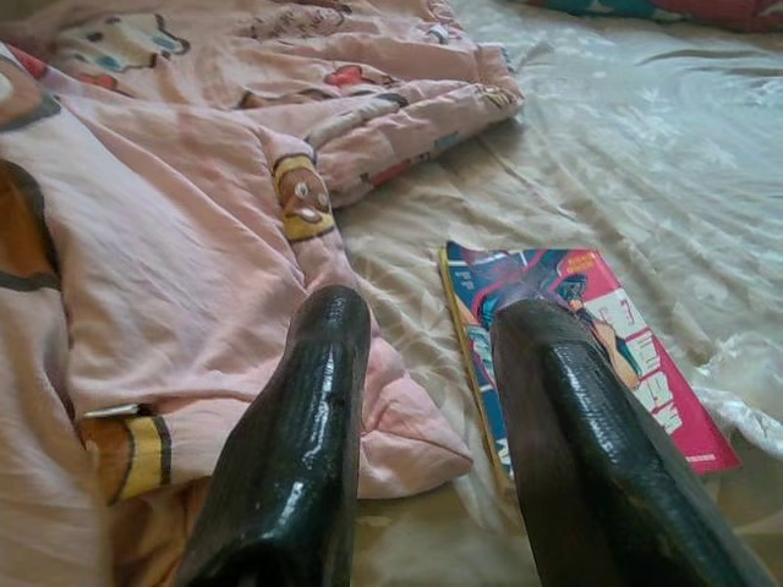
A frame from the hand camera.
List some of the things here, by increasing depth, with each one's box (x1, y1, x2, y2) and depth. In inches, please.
pink cartoon blanket: [0, 0, 521, 586], 12.7 in
pink comic book: [440, 242, 740, 474], 15.1 in

